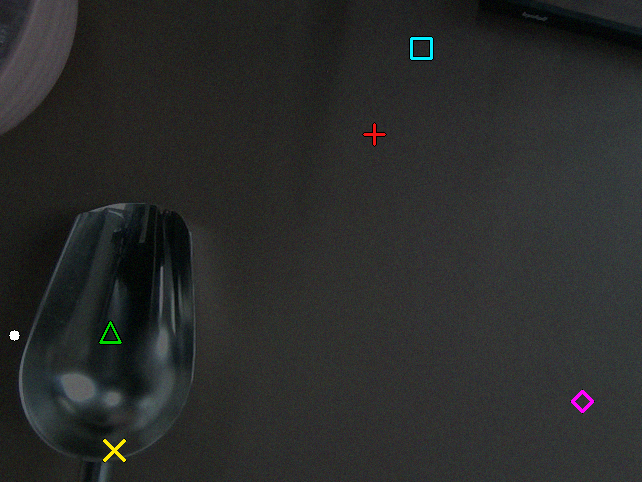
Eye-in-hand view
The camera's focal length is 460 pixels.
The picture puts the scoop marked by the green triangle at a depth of 270mm.
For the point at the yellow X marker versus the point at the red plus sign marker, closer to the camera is the point at the yellow X marker.
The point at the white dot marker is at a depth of 298mm.
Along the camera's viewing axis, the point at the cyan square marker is 295mm out.
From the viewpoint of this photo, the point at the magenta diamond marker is 308mm away.
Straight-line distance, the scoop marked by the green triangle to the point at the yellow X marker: 65mm.
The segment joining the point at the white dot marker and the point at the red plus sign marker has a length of 265mm.
